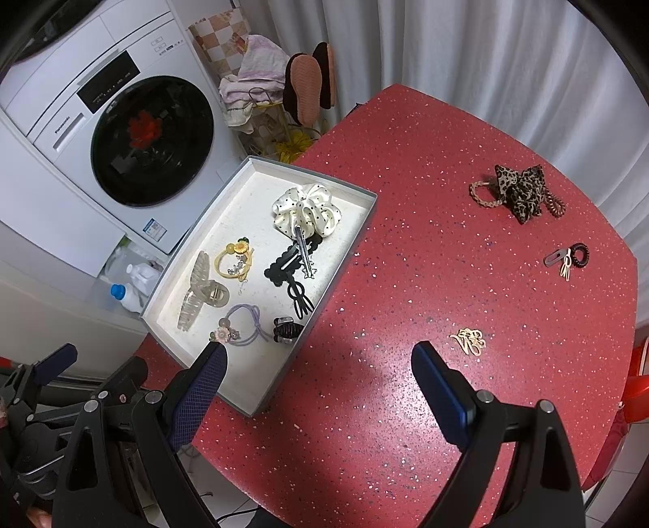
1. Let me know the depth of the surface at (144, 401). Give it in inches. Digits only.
2.5
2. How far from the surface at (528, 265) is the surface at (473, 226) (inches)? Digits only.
4.0
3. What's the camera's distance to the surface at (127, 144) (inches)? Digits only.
21.4
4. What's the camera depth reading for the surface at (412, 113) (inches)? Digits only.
15.1
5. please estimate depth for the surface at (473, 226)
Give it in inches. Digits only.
11.4
